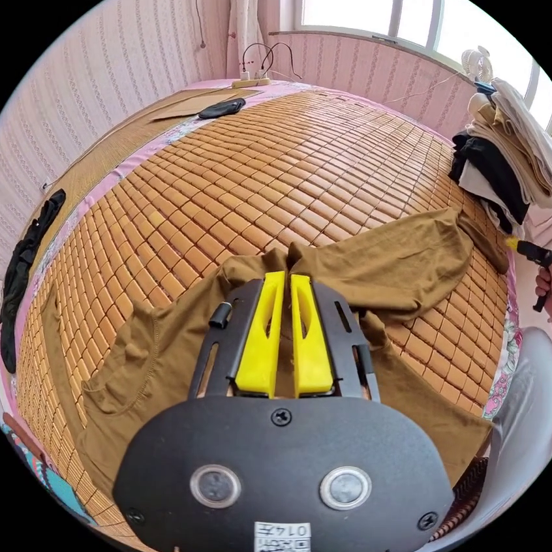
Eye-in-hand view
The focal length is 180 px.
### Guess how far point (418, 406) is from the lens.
6 in.

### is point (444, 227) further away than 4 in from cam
Yes.

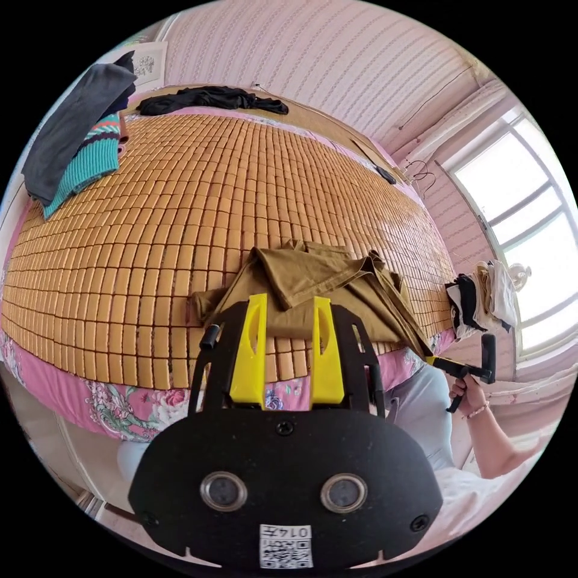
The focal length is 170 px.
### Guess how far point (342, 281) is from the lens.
11 in.

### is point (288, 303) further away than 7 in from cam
Yes.

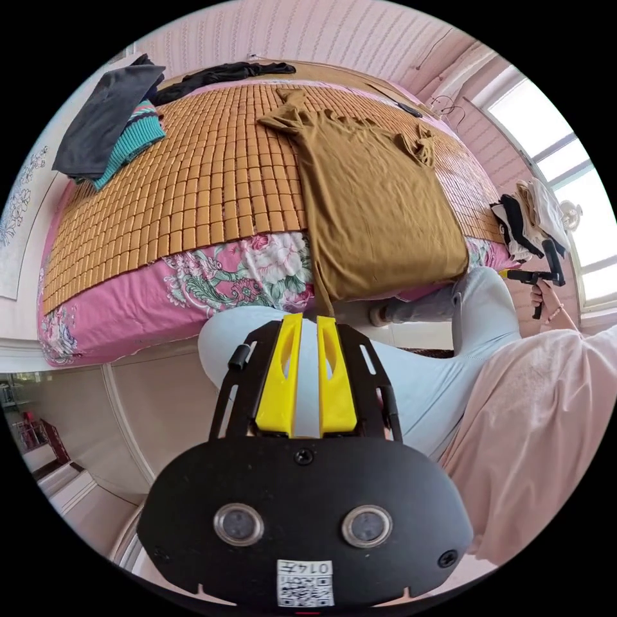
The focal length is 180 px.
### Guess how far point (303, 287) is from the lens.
10 in.

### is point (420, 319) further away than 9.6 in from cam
Yes.

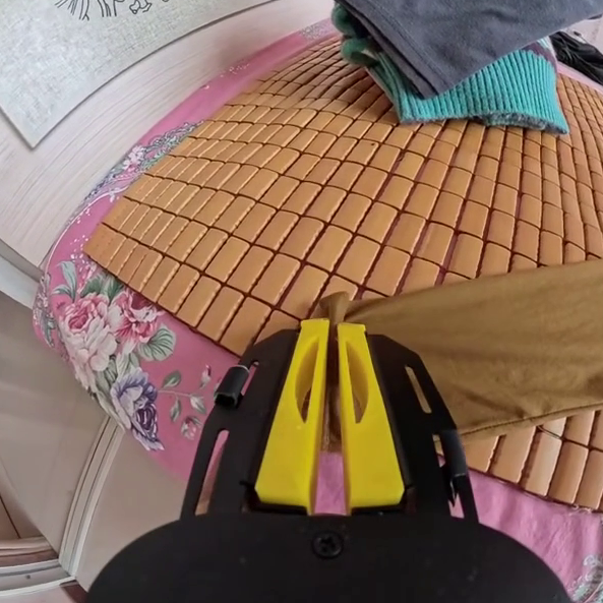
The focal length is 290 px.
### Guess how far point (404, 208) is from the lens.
9 in.

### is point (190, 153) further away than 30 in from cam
No.

